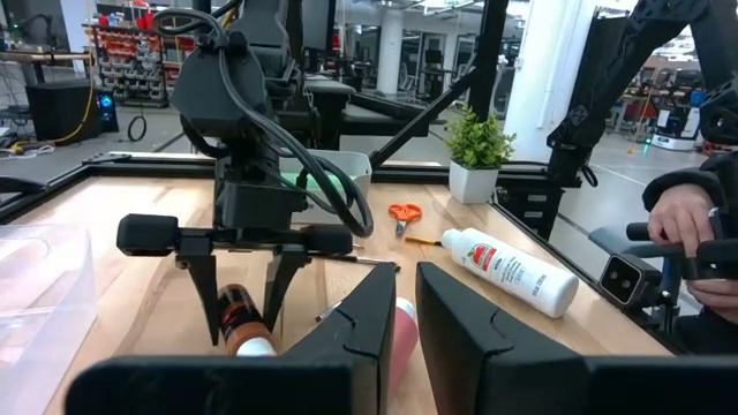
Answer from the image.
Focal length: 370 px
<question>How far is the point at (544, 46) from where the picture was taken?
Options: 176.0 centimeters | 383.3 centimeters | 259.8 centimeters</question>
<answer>259.8 centimeters</answer>
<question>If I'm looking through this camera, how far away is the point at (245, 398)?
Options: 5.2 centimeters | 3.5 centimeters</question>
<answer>3.5 centimeters</answer>
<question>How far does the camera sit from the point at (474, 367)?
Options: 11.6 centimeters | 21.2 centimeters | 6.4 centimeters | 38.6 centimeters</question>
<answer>6.4 centimeters</answer>
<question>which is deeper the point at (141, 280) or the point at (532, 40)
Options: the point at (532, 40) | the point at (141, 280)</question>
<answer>the point at (532, 40)</answer>
